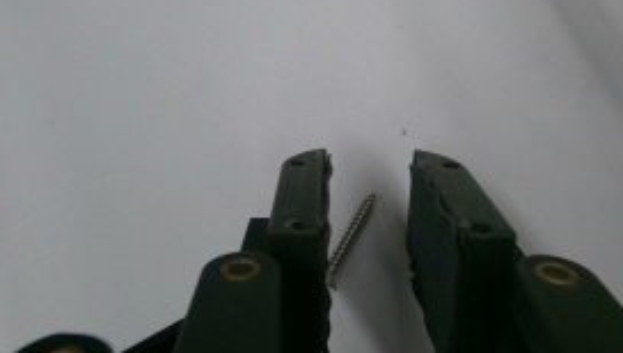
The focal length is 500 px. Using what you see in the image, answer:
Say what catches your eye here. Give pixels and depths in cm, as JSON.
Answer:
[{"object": "small metal screw", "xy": [351, 237], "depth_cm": 12.0}]

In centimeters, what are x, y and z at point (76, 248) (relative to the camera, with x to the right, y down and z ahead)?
(-6.2, 1.9, 13.3)

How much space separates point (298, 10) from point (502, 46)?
0.183 ft

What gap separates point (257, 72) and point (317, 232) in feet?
0.240

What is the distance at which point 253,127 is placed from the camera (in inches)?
5.20

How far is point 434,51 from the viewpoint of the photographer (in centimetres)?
12.8

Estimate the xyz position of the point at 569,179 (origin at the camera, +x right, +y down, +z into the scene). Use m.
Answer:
(0.061, 0.001, 0.116)

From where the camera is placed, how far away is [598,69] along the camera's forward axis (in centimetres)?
12.0

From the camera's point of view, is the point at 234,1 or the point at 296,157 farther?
the point at 234,1

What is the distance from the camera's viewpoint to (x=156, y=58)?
0.466 ft

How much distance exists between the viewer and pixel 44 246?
0.443 ft

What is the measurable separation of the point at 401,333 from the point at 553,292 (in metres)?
0.059

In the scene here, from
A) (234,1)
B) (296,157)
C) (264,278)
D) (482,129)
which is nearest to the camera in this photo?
(264,278)

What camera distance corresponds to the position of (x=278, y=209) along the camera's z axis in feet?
0.263

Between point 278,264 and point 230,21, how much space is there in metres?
0.091

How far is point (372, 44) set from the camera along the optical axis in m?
0.132

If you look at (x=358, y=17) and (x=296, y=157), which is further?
(x=358, y=17)

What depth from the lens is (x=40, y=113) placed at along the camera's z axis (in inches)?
5.69
